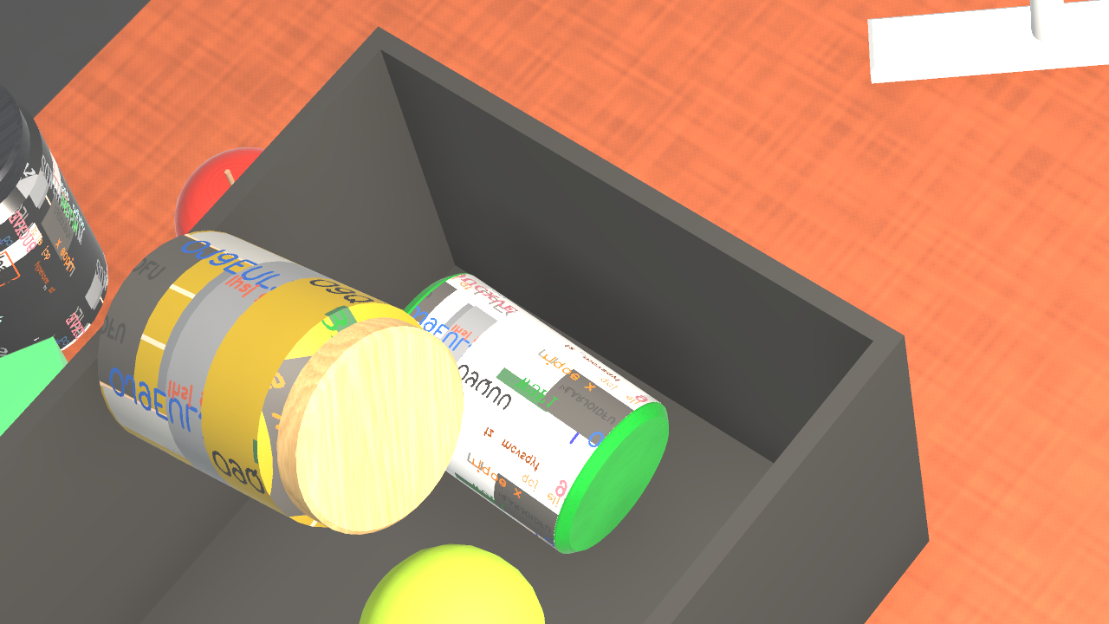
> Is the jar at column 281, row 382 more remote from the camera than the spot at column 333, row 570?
no
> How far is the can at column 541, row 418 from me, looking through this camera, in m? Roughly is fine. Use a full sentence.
Measured from the camera, the can at column 541, row 418 is 1.3 m away.
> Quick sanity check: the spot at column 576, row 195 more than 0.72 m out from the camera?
yes
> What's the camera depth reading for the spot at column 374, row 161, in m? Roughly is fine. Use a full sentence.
The distance between the camera and the spot at column 374, row 161 comes out to 1.3 m.
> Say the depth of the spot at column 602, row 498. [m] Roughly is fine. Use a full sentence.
Along the camera's viewing axis, the spot at column 602, row 498 is 1.3 m out.
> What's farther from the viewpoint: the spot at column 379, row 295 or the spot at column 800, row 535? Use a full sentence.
Of the spot at column 379, row 295 and the spot at column 800, row 535, the camera is farther from the spot at column 379, row 295.
